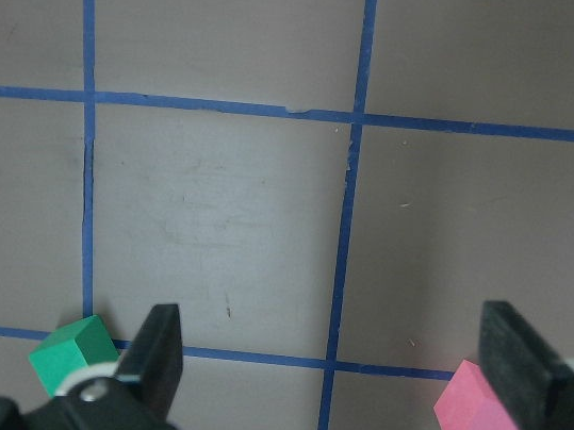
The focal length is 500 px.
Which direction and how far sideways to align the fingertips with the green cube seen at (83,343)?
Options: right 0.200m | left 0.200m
left 0.200m
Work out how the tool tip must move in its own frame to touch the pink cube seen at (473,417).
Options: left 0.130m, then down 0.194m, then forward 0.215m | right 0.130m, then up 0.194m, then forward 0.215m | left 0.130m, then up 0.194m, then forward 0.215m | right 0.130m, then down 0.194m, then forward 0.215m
right 0.130m, then down 0.194m, then forward 0.215m
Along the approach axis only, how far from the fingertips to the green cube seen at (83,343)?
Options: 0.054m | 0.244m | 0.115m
0.244m
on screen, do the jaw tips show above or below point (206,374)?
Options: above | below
above
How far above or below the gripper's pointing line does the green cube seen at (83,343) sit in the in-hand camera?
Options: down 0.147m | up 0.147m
down 0.147m
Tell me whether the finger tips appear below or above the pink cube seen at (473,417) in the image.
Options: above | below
above
